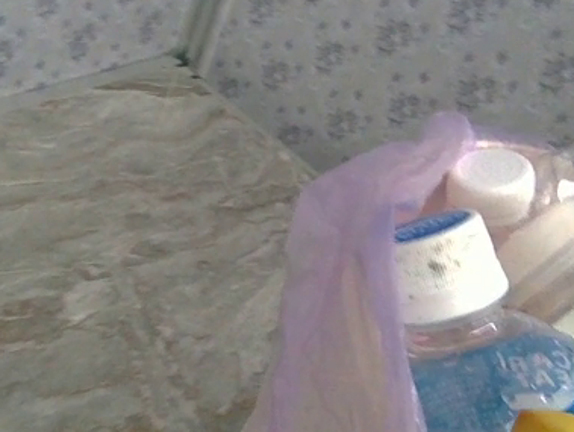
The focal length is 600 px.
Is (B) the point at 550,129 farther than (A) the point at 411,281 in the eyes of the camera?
Yes

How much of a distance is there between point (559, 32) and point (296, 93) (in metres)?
0.32

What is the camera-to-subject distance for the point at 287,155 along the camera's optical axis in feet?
2.45

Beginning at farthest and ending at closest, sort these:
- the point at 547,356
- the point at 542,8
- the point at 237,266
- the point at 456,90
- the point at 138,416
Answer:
1. the point at 456,90
2. the point at 542,8
3. the point at 237,266
4. the point at 138,416
5. the point at 547,356

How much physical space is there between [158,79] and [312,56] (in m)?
0.20

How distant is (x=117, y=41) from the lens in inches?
28.82

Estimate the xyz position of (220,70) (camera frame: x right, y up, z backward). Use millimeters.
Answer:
(-98, 212, -864)

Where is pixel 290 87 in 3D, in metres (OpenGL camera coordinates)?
(0.003, 0.174, -0.812)

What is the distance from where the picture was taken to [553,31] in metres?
0.62

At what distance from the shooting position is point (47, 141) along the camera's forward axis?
58.8 cm

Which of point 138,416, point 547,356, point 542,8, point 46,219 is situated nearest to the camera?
point 547,356

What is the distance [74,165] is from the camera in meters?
0.58

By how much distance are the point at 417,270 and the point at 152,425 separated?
0.34 meters

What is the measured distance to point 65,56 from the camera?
67.3 centimetres

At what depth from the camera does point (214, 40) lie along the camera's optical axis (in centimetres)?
84.3

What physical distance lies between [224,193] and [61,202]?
0.588 feet

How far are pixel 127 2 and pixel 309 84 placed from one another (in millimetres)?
252

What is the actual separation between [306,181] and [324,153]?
112mm

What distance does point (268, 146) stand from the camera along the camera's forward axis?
2.438 ft

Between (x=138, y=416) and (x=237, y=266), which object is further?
(x=237, y=266)

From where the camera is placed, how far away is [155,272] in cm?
52.6

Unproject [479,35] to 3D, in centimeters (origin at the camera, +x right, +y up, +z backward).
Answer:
(20.4, 19.3, -66.1)

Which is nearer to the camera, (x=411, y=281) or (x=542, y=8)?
(x=411, y=281)
